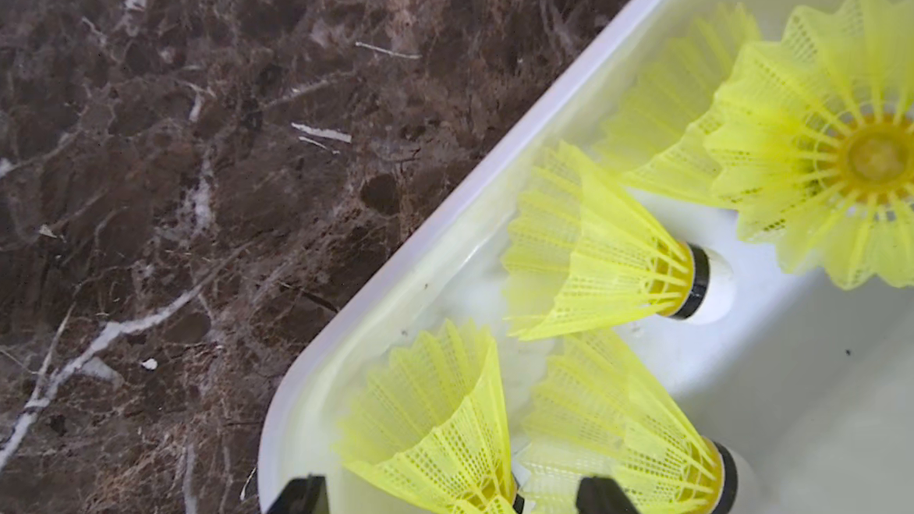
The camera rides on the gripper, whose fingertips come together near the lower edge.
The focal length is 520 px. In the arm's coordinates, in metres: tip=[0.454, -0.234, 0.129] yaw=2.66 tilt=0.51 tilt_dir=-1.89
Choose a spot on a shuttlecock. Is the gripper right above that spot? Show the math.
Shuttlecock: pixel (890, 144)
Where the gripper would land: (469, 385)
Error right in the image: about 0.112 m
Error up in the image: about 0.066 m
Image right, in the arm's axes = (cos(yaw), sin(yaw)) = (cos(2.66), sin(2.66)) = (-0.886, 0.463)
Image up, in the arm's axes = (-sin(yaw), cos(yaw)) = (-0.463, -0.886)
Move = error right * image right + error up * image up = 0.112 * (-0.886, 0.463) + 0.066 * (-0.463, -0.886) = (-0.130, -0.007) m
Goal = tip + move = (0.454, -0.234) + (-0.130, -0.007) = (0.324, -0.241) m
Length of the move = sqrt((-0.130)^2 + (-0.007)^2) = 0.130 m
Lined up (within 0.02 m)? 0.130 >= 0.02, so no
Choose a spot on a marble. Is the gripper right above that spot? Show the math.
Marble: pixel (69, 168)
Where the gripper would land: (469, 385)
Error right in the image: about -0.178 m
Error up in the image: about 0.071 m
Image right, in the arm's axes = (cos(yaw), sin(yaw)) = (cos(2.66), sin(2.66)) = (-0.886, 0.463)
Image up, in the arm's axes = (-sin(yaw), cos(yaw)) = (-0.463, -0.886)
Move = error right * image right + error up * image up = -0.178 * (-0.886, 0.463) + 0.071 * (-0.463, -0.886) = (0.125, -0.145) m
Goal = tip + move = (0.454, -0.234) + (0.125, -0.145) = (0.579, -0.379) m
Length of the move = sqrt(0.125^2 + (-0.145)^2) = 0.191 m
Lined up (within 0.02 m)? 0.191 >= 0.02, so no
